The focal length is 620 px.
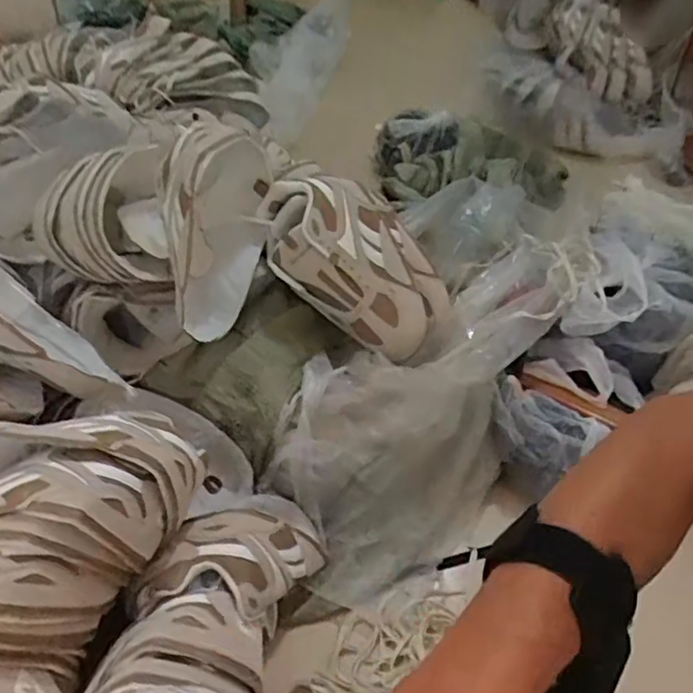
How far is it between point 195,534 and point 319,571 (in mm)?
166

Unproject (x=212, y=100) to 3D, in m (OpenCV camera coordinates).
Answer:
(-0.243, -0.447, 1.121)

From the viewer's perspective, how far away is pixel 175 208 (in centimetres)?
70.0

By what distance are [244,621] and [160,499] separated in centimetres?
14.9

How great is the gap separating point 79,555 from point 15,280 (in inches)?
14.75

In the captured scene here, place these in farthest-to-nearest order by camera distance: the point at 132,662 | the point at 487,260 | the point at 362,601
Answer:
the point at 487,260 > the point at 362,601 > the point at 132,662

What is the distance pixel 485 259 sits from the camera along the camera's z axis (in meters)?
1.00

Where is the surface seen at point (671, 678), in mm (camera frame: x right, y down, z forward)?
(394, 402, 747)

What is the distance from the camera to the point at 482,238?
100.0 centimetres

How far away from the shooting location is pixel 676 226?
3.486 ft

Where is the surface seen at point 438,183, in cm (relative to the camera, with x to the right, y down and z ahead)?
(18.7, -33.2, 125.6)

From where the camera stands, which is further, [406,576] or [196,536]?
[406,576]

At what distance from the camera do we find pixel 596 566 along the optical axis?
0.26 meters

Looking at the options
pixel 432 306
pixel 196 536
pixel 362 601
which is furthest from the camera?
pixel 432 306

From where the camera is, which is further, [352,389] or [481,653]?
[352,389]

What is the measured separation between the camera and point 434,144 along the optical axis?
54.38 inches

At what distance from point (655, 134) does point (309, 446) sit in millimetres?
1365

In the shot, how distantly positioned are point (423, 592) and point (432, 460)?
0.16 meters

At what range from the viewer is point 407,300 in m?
0.80

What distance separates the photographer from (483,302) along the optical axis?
2.795ft

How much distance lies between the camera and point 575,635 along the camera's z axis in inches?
9.51

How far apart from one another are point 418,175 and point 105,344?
2.313ft

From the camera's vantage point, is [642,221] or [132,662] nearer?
[132,662]
